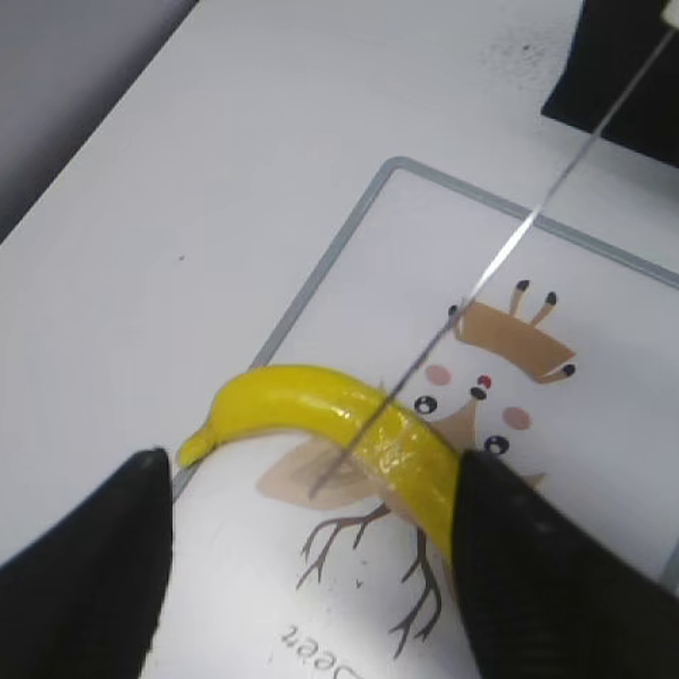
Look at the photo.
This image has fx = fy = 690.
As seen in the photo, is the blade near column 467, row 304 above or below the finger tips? above
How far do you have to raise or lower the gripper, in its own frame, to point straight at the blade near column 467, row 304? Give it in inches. down 1.7
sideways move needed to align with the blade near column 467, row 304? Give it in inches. right 3.2
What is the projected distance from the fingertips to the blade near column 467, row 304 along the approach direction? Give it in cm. 23.1
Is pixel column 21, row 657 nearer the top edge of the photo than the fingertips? no
